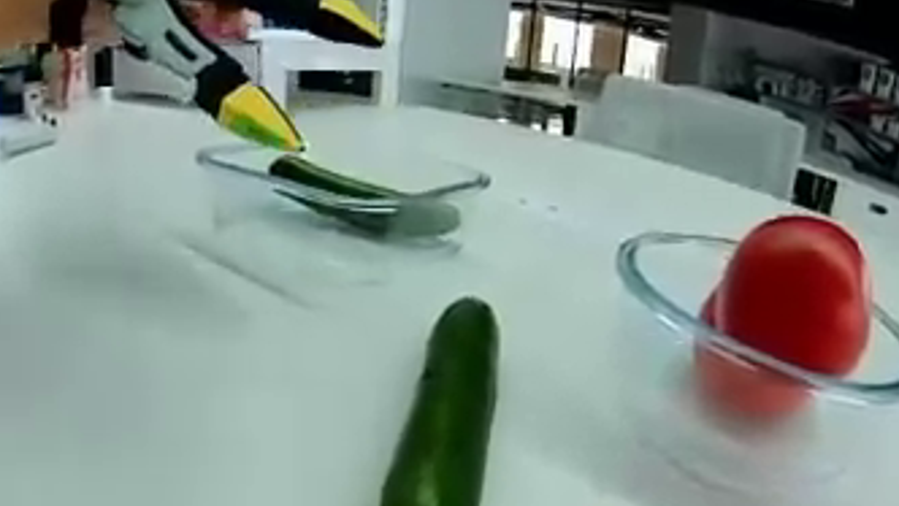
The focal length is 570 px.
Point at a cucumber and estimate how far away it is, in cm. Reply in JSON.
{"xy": [431, 493], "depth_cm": 15.7}
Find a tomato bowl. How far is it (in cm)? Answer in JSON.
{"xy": [751, 423], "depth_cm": 23.5}
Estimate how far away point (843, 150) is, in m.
4.334
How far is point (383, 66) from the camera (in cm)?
121.4
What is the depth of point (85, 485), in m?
0.180
